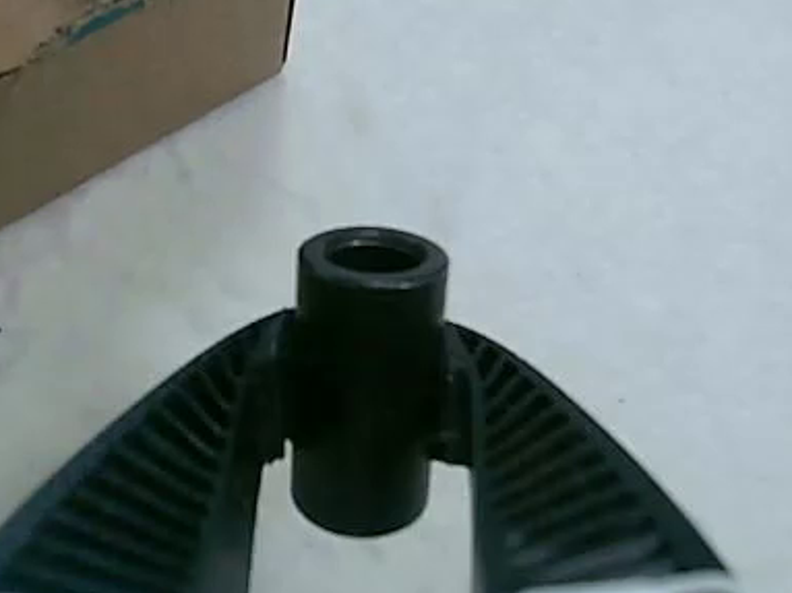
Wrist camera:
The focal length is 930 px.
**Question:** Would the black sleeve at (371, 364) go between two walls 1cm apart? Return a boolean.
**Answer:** false

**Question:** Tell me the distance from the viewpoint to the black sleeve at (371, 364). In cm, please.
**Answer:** Depth: 12.1cm.

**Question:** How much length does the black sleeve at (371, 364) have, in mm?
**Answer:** Looks like 43mm.

